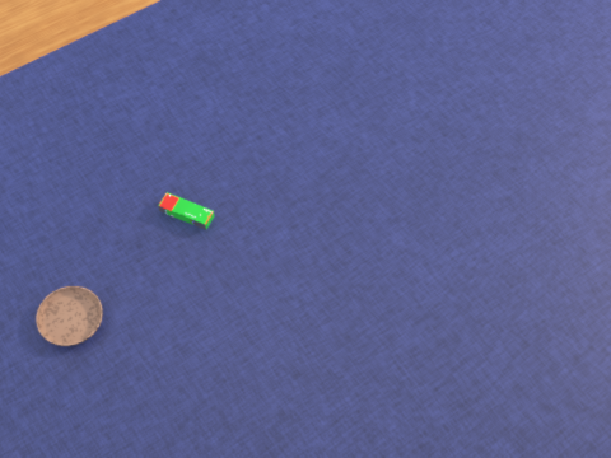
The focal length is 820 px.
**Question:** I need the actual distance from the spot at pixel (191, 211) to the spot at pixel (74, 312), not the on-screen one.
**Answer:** Approx. 16.2 centimeters

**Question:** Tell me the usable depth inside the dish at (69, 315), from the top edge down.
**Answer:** Approx. 0.7 centimeters

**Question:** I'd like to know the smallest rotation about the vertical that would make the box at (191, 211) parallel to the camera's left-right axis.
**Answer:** Approx. 24°

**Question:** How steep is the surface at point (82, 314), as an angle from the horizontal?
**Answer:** Approx. 0°

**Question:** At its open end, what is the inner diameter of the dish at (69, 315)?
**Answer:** Approx. 6.3 centimeters

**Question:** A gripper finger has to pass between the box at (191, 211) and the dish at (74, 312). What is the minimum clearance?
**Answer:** Approx. 11.9 centimeters

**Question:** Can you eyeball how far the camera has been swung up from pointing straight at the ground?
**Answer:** Approx. 31°

